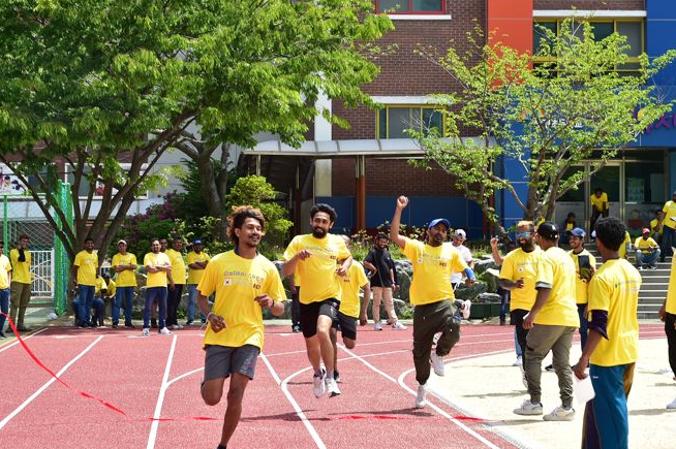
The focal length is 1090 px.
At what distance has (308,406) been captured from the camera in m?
11.9

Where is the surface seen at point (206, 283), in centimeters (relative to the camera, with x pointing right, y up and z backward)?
(-105, -47, -862)

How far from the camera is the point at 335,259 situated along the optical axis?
11706 mm

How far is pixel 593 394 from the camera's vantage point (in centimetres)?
797

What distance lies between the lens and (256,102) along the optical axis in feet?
79.7

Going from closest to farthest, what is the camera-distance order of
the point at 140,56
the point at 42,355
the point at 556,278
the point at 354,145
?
the point at 556,278 < the point at 42,355 < the point at 140,56 < the point at 354,145

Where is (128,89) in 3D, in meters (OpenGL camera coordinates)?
(-4.51, 2.92, -23.33)

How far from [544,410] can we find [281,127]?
15242 millimetres

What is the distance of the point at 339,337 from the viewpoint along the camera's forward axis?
2103 centimetres

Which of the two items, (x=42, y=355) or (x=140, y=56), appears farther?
(x=140, y=56)

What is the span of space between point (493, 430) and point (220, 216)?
79.7 feet

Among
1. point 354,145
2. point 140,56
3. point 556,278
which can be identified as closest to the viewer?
point 556,278

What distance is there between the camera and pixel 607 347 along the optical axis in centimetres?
819

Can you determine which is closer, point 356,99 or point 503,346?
point 503,346

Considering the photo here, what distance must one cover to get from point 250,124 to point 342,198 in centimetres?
1077

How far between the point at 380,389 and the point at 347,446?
13.4 feet

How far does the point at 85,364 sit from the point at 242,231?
347 inches

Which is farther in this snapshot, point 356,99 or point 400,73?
point 400,73

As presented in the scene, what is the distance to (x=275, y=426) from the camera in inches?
411

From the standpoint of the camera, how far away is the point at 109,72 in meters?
23.9

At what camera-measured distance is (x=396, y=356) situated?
697 inches

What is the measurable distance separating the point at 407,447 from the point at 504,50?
80.0 feet

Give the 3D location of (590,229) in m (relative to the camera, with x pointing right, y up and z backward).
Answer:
(8.17, -0.17, -35.42)
